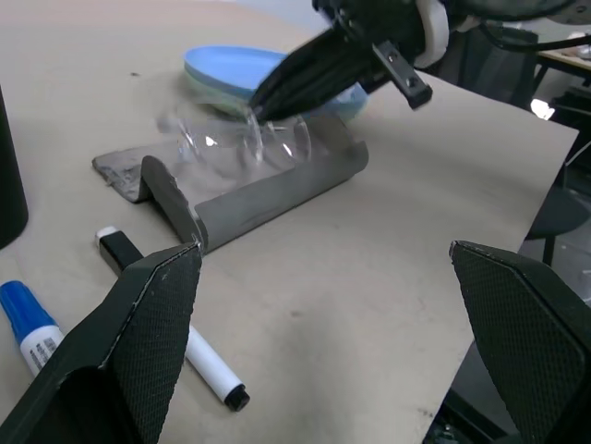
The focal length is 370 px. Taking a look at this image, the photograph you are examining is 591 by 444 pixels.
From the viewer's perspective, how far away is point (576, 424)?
0.058 metres

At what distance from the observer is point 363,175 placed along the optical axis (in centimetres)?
26.5

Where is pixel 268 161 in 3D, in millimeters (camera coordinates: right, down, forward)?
(-16, -36, 206)

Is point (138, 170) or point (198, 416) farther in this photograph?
point (138, 170)

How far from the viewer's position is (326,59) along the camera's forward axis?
21.7 centimetres

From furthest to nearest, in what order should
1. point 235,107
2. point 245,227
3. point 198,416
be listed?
point 235,107 → point 245,227 → point 198,416

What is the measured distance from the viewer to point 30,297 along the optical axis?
0.412 ft

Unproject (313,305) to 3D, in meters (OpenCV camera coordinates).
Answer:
(0.007, 0.036, 0.165)

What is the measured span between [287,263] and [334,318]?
3.8 cm

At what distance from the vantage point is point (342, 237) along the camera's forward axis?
20.9 centimetres

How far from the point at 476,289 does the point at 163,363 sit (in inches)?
2.93

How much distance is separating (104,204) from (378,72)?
0.555 ft

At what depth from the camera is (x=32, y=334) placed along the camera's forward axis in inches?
4.22

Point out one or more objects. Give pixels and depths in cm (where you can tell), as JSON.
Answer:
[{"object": "open grey case", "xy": [268, 189], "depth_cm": 19.6}, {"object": "light blue plate", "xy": [232, 64]}]

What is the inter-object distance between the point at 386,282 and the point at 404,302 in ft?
0.045

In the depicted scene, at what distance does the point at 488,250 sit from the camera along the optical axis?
0.087 meters

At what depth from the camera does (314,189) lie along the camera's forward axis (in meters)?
0.221

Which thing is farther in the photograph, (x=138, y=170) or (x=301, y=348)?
(x=138, y=170)
